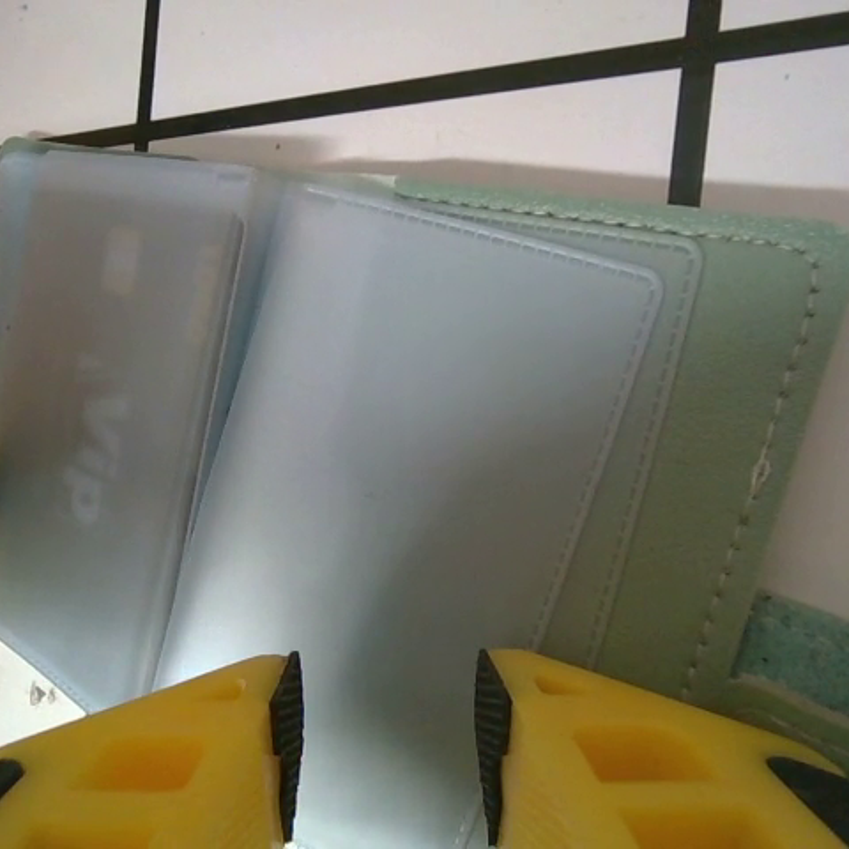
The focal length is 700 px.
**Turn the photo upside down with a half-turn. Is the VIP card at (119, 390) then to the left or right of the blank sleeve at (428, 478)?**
Right

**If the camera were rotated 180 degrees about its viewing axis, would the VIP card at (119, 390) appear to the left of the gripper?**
No

